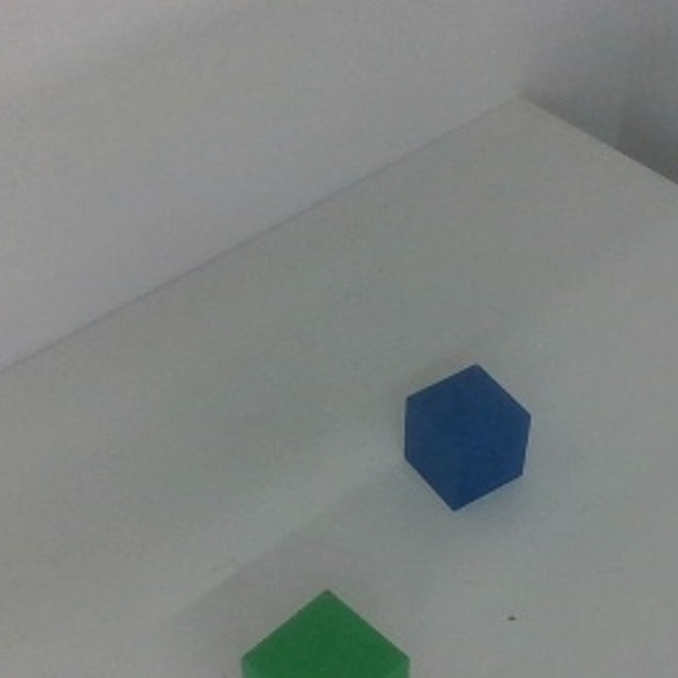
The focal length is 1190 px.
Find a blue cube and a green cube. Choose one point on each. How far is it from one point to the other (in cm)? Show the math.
Blue cube: at (466, 416), depth ≈ 66.2 cm
Green cube: at (324, 674), depth ≈ 47.7 cm
Difference across the image ≈ 13.1 cm
Depth difference = 66.2 − 47.7 = 18.5 cm
Total distance = √(difference across the image² + depth difference²) = √(13.1² + 18.5²) = 22.7 cm
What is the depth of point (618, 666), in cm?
61.0
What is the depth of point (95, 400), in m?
0.747
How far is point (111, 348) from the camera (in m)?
0.780
